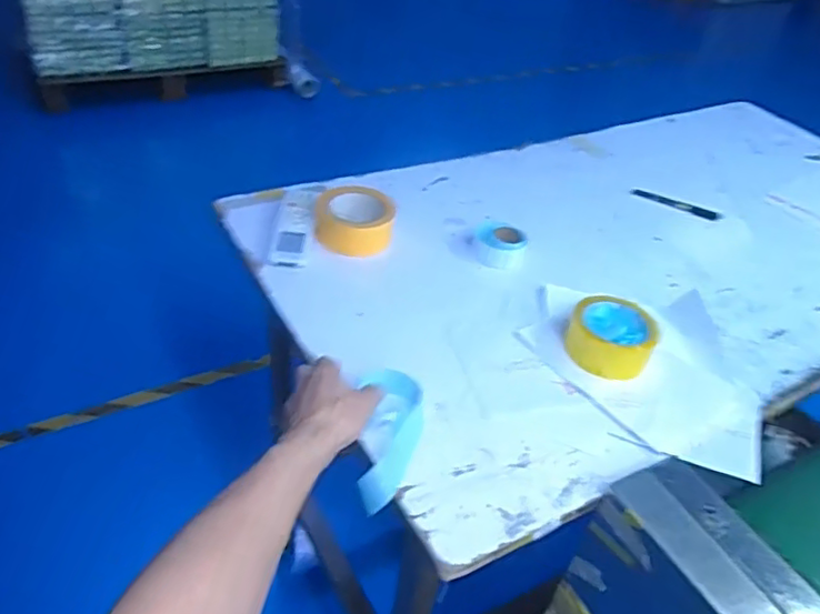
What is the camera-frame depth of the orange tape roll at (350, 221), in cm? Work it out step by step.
Opposite edges: (314, 218), (395, 218)
Actual size across the view ≈ 11.3 cm
Size in pixels = 395 - 314 = 81 px
Focal length ≈ 660 px
Distance = focal length · actual size / size in pixels = 660 · 11.3 / 81 = 92.1 cm
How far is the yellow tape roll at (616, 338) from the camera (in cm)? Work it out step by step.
Opposite edges: (563, 338), (657, 338)
Actual size across the view ≈ 11.0 cm
Size in pixels = 657 - 563 = 94 px
Distance = focal length · actual size / size in pixels = 660 · 11.0 / 94 = 77.2 cm
